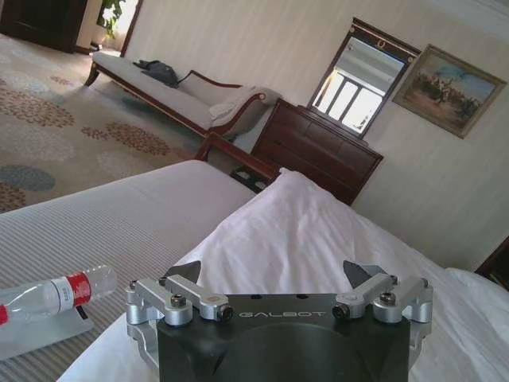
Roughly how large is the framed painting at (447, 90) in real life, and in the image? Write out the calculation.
True size ~ 81.3 cm
Edges: (410, 71), (484, 110)
Size in pixels = sqrt((484 - 410)**2 + (110 - 71)**2) = 84 px
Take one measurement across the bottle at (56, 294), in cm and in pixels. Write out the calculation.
True size ~ 6.0 cm
Edges: (53, 279), (61, 312)
Size in pixels = sqrt((61 - 53)**2 + (312 - 279)**2) = 34 px
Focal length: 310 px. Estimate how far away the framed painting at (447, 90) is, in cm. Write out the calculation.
Distance from the camera = focal length * true size / size in pixels = 310 * 81.3 / 84 = 300.0 cm
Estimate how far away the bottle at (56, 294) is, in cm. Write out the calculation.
Distance from the camera = focal length * true size / size in pixels = 310 * 6.0 / 34 = 54.7 cm
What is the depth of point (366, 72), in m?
3.250
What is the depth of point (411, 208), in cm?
345.2
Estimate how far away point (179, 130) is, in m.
3.563
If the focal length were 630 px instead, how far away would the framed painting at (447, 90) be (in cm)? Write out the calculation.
Distance from the camera = focal length * true size / size in pixels = 630 * 81.3 / 84 = 609.8 cm
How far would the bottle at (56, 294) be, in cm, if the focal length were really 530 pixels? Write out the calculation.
Distance from the camera = focal length * true size / size in pixels = 530 * 6.0 / 34 = 93.5 cm
